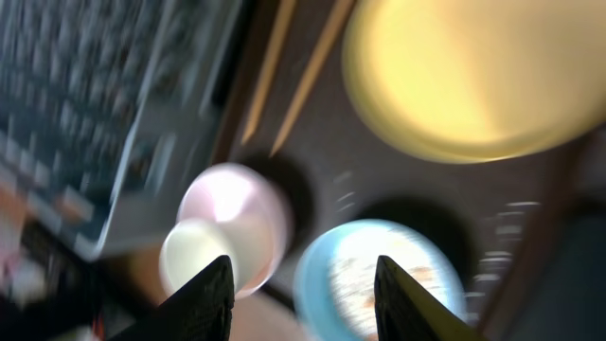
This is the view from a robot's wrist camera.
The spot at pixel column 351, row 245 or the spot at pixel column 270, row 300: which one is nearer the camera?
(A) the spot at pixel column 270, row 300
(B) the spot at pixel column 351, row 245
B
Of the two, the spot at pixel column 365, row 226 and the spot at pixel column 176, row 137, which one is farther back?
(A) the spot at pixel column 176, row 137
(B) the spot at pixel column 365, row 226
A
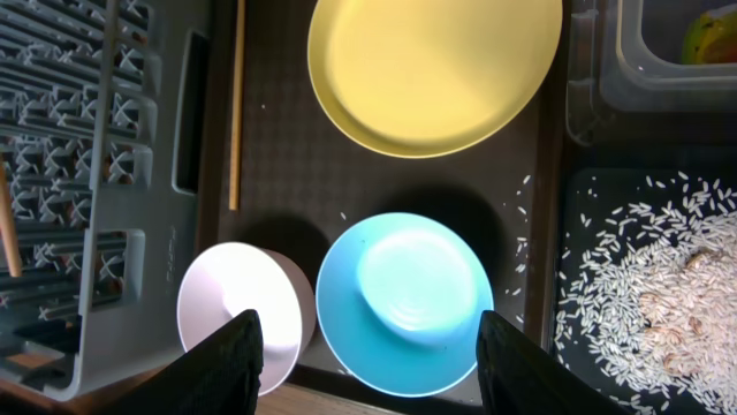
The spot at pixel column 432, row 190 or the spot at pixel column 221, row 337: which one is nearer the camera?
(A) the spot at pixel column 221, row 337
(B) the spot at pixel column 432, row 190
A
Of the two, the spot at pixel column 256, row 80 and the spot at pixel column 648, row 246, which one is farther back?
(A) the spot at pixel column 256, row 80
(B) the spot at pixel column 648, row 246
A
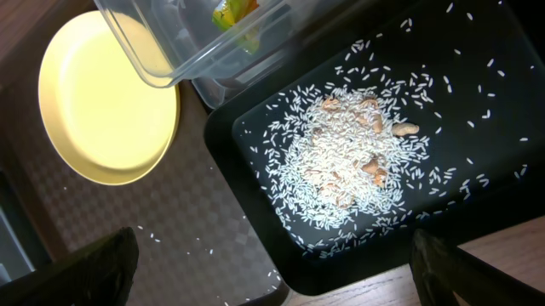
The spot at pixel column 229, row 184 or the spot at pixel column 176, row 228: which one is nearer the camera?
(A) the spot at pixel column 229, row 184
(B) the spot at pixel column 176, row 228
A
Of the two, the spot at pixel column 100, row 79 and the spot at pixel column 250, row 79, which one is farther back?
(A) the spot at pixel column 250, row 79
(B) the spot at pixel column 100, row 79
B
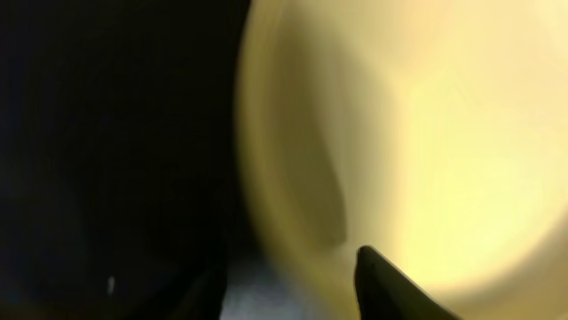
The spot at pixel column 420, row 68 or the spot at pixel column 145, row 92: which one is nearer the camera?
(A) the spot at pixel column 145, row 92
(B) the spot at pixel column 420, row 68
A
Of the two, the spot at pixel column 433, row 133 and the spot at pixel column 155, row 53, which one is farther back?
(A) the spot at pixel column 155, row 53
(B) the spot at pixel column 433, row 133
B
